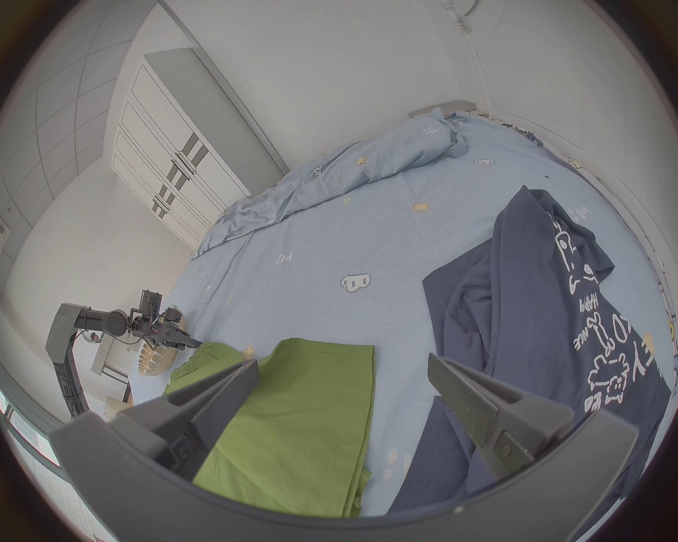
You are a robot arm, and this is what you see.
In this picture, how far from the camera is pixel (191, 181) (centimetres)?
118.4 cm

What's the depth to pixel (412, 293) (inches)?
9.2 in

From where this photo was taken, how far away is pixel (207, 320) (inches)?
17.9 in

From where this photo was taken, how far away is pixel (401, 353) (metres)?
0.194 m

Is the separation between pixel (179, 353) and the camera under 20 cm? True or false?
False

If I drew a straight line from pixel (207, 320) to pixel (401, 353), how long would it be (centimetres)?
52.5 cm

